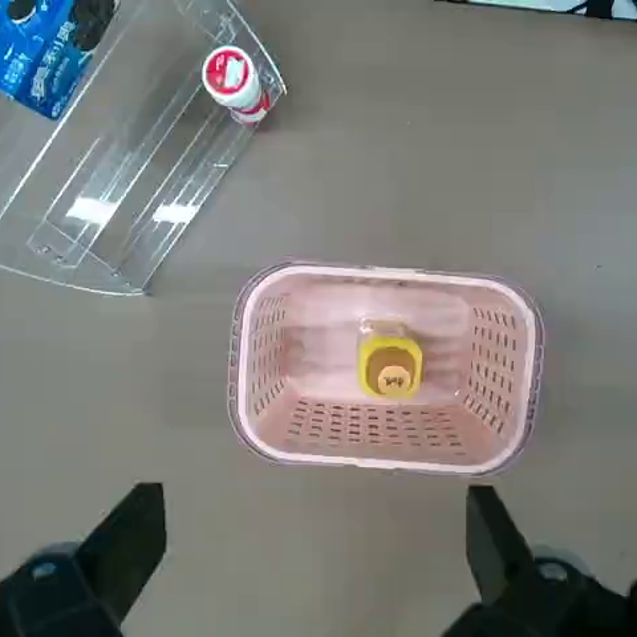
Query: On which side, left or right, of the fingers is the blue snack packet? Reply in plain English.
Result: That's left.
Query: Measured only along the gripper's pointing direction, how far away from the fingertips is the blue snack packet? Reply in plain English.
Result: 0.258 m or so.
